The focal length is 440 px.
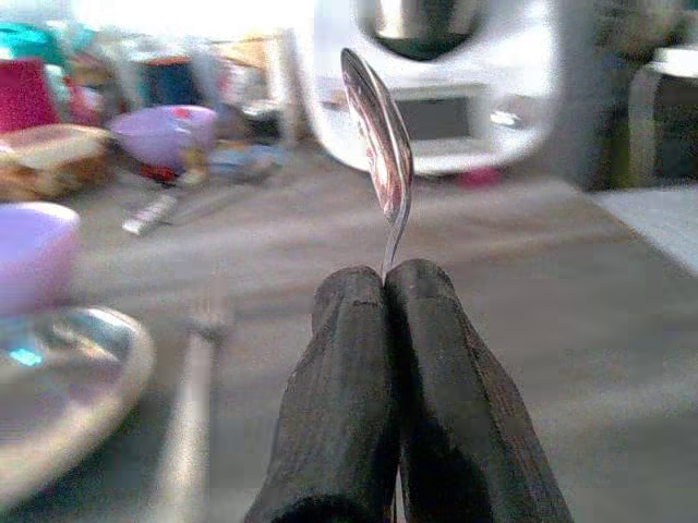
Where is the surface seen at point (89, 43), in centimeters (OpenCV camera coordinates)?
(-39.2, -32.8, 66.5)

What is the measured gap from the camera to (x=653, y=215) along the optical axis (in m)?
0.390

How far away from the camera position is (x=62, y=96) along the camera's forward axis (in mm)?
661

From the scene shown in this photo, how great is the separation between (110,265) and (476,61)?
432 millimetres

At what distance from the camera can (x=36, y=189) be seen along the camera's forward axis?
0.501m

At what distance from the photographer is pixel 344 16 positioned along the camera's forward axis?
0.528 m

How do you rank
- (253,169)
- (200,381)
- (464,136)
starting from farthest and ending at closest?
1. (253,169)
2. (464,136)
3. (200,381)

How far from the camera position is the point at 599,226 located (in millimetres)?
372

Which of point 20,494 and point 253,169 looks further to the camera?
point 253,169

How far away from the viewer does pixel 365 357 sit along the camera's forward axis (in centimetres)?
6.3

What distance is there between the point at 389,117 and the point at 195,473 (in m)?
0.174

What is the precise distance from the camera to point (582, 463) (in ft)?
0.598

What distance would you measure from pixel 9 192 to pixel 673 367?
0.634 m

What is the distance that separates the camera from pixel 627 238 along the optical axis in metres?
0.350

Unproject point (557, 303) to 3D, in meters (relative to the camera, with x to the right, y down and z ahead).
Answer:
(0.137, 0.030, 0.280)

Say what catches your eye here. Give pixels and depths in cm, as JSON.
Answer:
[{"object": "spoon", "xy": [376, 146], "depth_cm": 11.4}, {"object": "fork", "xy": [194, 376], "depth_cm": 24.5}]

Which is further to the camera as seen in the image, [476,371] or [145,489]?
[145,489]

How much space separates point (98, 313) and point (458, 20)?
1.524ft
